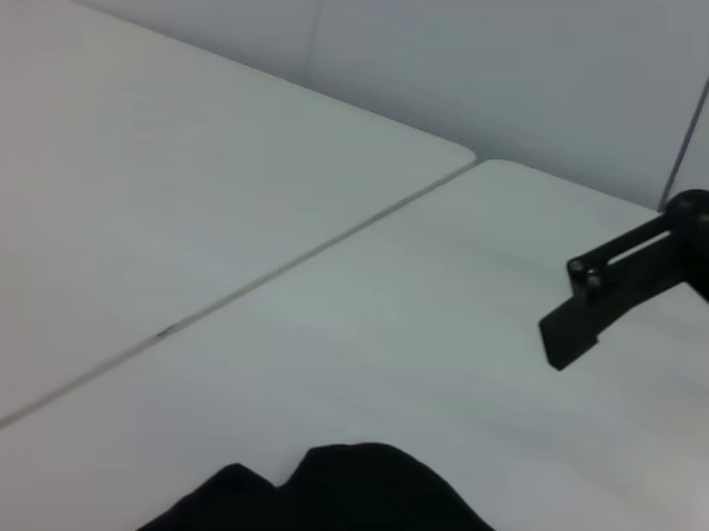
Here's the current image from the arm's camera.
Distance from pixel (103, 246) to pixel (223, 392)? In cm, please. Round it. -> roughly 15 cm
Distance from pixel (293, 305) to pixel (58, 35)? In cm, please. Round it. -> roughly 51 cm
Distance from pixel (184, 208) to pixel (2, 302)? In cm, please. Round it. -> roughly 17 cm
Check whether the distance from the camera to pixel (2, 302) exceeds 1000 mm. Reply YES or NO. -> NO.
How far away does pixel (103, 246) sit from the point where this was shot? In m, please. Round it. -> Depth: 0.56 m.
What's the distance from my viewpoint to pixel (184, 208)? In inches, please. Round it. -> Roughly 25 in from the viewpoint.
